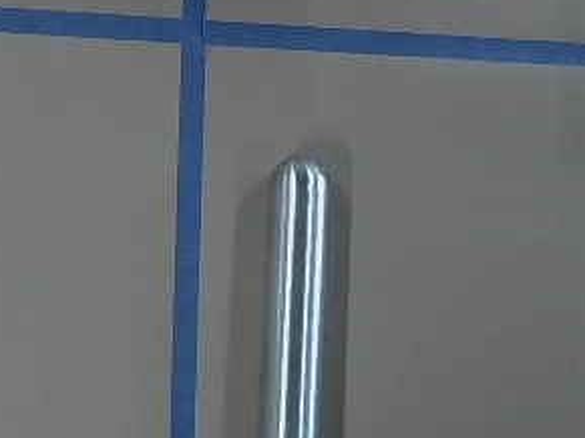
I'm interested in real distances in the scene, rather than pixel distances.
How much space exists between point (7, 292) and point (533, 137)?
8.84 inches

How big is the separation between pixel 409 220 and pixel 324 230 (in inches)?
1.55

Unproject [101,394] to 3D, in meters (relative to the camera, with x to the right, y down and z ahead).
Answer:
(-0.076, 0.070, 0.371)

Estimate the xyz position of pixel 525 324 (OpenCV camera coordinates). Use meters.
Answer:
(0.099, 0.045, 0.392)

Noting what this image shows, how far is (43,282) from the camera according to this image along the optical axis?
1.214 feet

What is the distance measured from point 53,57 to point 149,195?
0.216ft

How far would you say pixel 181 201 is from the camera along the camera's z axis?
37.7cm

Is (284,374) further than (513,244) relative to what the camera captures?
No

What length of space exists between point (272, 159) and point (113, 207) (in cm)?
6.7

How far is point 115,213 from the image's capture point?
0.374 meters

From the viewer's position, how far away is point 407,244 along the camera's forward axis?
0.387 m

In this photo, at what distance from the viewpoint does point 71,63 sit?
1.228 feet

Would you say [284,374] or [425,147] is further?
[425,147]

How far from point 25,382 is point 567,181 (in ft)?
0.781

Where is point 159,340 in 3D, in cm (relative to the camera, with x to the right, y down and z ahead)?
(-5.3, 4.9, 37.4)

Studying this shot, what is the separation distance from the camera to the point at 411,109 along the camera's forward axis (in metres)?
0.389

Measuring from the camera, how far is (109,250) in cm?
37.3

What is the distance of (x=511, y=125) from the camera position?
1.293 ft

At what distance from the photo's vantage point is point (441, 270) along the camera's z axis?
389 mm

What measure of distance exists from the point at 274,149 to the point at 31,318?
0.118 m
